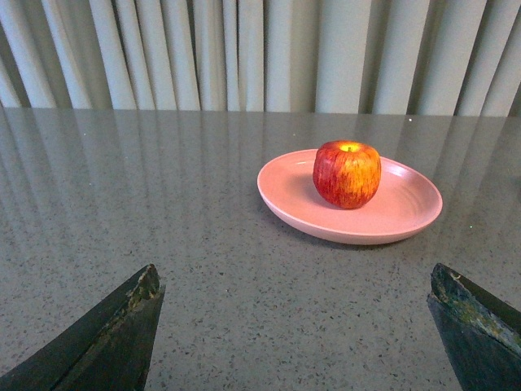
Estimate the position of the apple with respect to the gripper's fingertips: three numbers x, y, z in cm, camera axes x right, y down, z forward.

(7.6, -5.4, 21.5)

